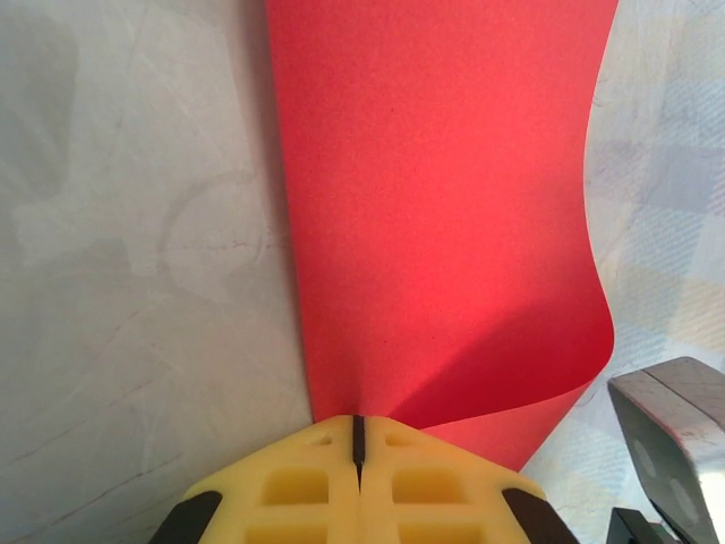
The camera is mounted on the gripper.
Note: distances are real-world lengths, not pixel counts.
distance between point (306,481) and point (553,486) = 176 millimetres
point (359,264) compared to point (668,196), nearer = Point (359,264)
viewer distance to point (499,245) = 112 millimetres
point (306,481)-to-point (403,404) depth gap = 31 millimetres
